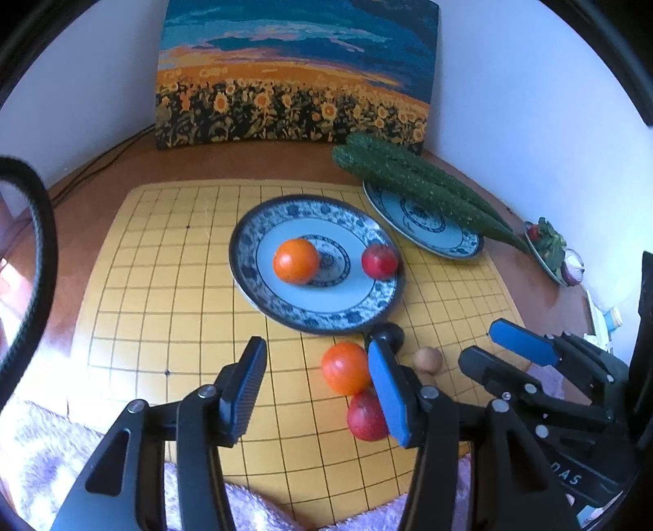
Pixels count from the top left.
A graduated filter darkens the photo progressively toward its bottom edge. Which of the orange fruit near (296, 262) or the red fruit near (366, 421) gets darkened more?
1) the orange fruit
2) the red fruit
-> 2)
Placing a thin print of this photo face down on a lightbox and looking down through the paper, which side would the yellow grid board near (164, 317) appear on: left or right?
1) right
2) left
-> 1)
